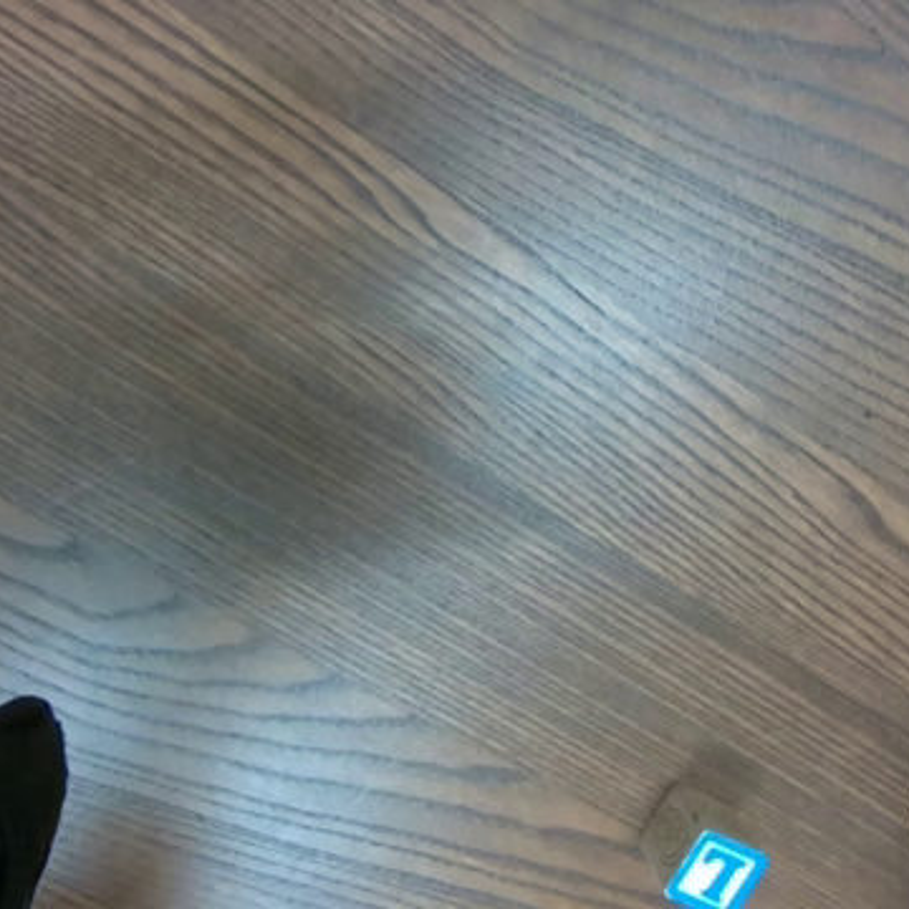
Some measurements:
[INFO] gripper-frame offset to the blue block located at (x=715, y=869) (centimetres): right: 8.5, down: 19.2, forward: 12.9
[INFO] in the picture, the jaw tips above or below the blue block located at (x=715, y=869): above
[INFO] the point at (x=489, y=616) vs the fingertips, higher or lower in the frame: higher
